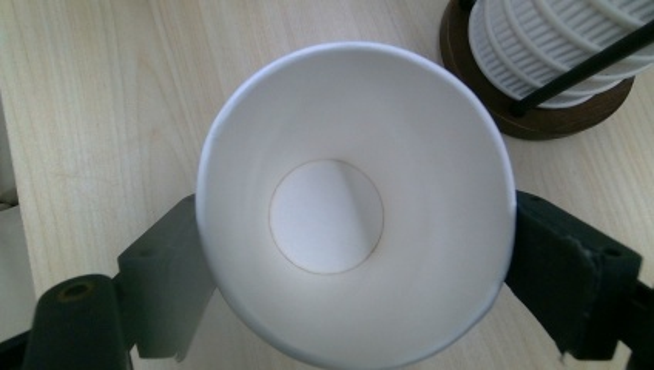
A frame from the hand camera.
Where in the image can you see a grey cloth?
The camera can't see the grey cloth from here.
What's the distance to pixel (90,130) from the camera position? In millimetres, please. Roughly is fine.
168 millimetres
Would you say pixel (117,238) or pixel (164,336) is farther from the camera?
Pixel (117,238)
